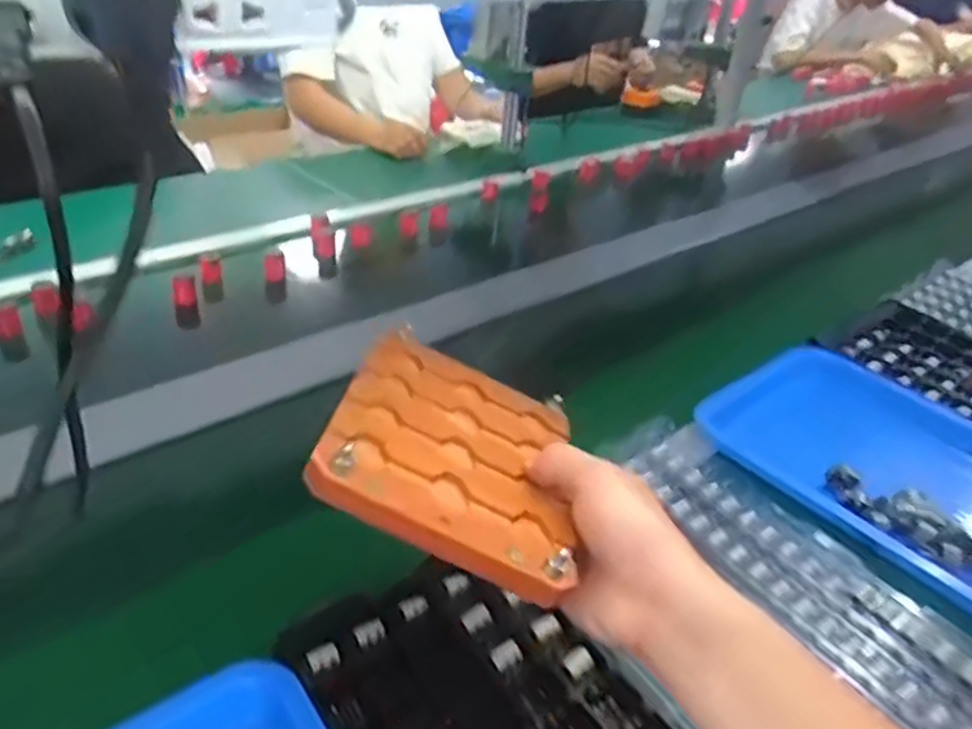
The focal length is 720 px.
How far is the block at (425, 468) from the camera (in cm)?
44.3
